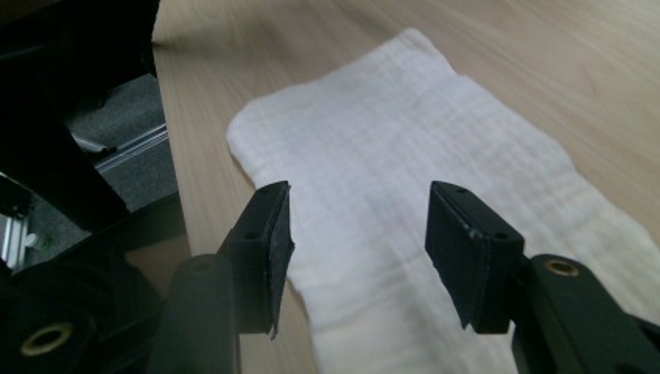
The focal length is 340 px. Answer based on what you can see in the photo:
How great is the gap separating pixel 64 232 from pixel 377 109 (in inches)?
52.16

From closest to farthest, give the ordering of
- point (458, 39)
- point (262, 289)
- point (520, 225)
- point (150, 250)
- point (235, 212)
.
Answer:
point (262, 289)
point (520, 225)
point (235, 212)
point (458, 39)
point (150, 250)

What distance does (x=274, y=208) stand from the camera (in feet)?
0.290

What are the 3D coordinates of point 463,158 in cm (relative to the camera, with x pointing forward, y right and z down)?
(18.0, 7.1, -1.5)

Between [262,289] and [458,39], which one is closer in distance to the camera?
[262,289]

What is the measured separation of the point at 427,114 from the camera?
201 millimetres

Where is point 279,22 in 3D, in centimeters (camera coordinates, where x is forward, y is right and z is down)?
(29.1, -4.3, -14.1)

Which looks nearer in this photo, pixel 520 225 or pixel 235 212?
pixel 520 225

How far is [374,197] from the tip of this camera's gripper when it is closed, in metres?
0.069

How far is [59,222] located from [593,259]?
146.9 centimetres

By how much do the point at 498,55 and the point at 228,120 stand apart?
0.607ft

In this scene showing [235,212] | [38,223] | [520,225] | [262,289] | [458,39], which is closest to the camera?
[262,289]

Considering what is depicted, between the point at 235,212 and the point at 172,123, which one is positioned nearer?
the point at 235,212

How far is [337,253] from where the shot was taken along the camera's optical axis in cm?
16.8

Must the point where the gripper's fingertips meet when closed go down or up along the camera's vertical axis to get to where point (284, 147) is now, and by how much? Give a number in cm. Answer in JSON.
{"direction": "up", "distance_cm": 3.1}

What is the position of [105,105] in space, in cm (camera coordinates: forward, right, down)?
(149.5, -99.9, -36.2)

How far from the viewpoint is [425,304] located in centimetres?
14.6

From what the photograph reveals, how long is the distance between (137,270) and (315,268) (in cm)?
20.0

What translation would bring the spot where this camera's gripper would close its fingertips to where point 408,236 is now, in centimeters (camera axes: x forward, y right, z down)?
(5.2, 3.0, 1.7)

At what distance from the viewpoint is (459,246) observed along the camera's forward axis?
8.0 cm

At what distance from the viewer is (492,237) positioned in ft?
0.224

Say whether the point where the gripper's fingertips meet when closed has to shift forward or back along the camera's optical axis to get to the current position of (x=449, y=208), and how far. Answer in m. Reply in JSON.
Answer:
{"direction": "back", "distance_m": 0.026}

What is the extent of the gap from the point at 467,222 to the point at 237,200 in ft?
0.489

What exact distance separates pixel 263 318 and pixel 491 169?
14.4 cm

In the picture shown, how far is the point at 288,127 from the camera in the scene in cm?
22.1

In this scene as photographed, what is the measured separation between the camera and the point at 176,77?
0.283 meters

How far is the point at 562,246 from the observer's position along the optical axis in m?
0.146
